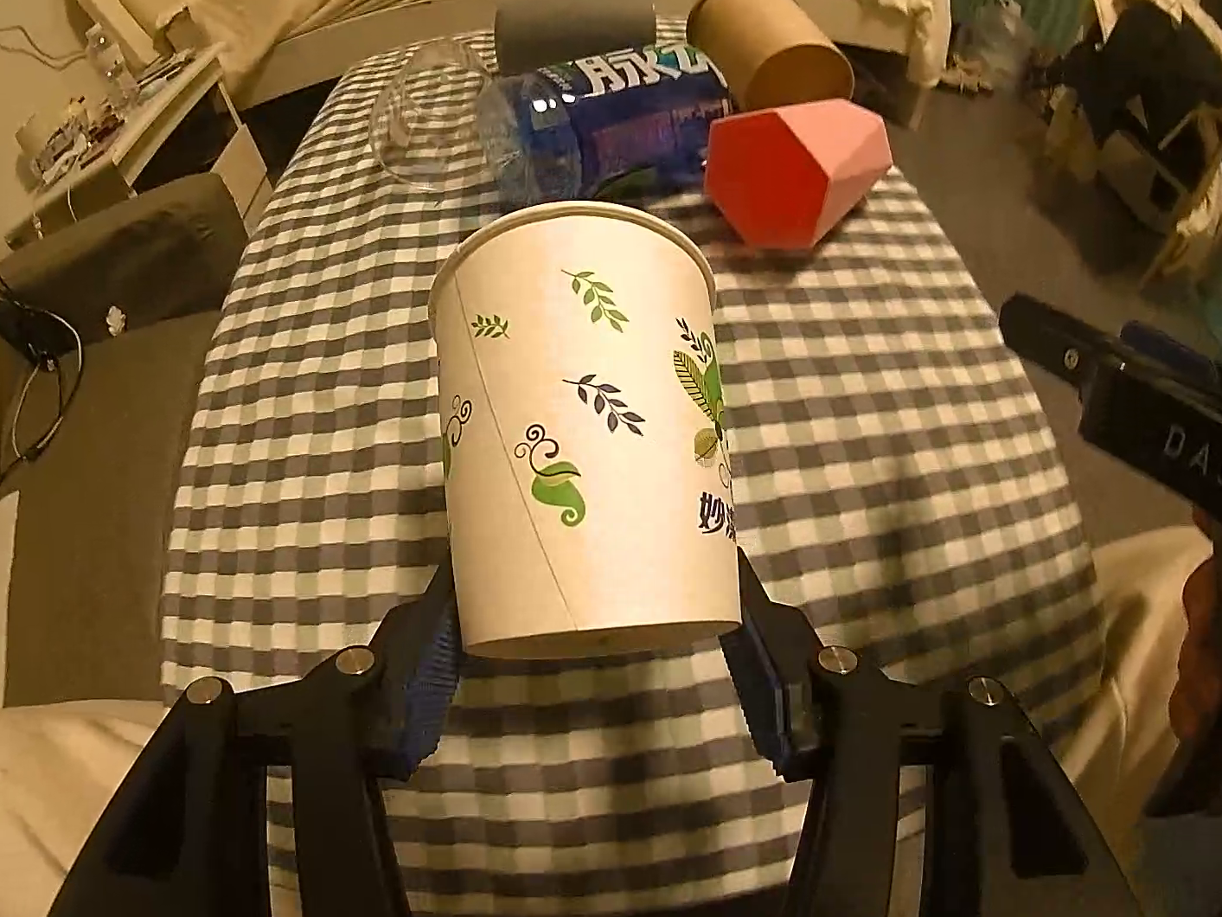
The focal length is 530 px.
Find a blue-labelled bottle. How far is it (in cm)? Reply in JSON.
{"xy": [613, 125], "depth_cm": 20.1}
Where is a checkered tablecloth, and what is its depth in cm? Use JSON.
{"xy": [873, 394], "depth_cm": 19.5}
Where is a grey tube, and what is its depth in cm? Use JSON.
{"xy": [575, 27], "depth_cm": 26.3}
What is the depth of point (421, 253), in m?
0.237
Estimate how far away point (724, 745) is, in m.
0.138
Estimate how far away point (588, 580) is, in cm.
7.8
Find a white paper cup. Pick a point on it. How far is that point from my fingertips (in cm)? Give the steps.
Where the fingertips would meet: at (592, 562), depth ≈ 13.1 cm
White paper cup: at (587, 420), depth ≈ 8.7 cm
Forward = object depth - fingertip depth = 8.7 - 13.1 = -4.4 cm
Right of the fingertips ≈ -0.1 cm
Down from the fingertips ≈ -3.5 cm
Distance = √(forward² + right² + down²) = √((-4.4)² + (-0.1)² + (-3.5)²) = 5.6 cm
